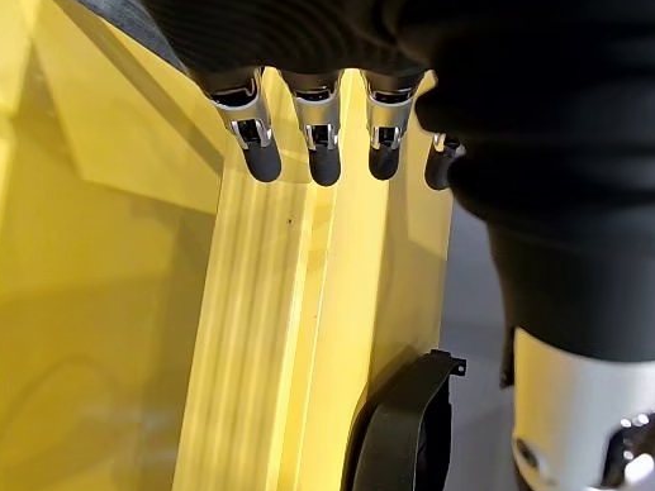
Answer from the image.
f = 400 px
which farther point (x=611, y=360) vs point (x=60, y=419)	point (x=60, y=419)
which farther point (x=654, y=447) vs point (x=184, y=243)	point (x=184, y=243)
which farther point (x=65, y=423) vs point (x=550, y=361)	point (x=65, y=423)
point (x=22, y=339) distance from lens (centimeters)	35.1
